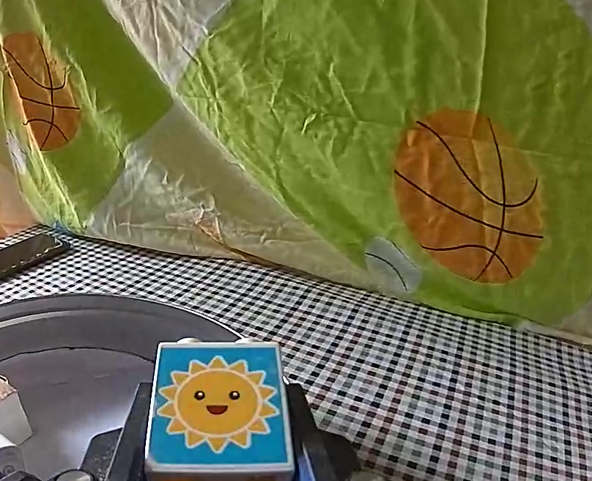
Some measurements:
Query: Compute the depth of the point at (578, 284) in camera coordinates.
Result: 38cm
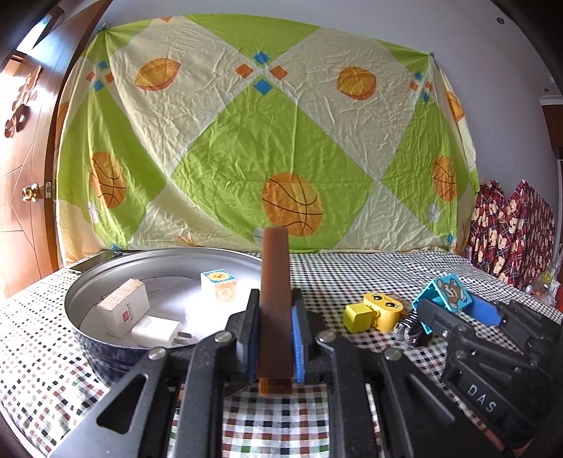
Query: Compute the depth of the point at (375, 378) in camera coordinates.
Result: 6cm
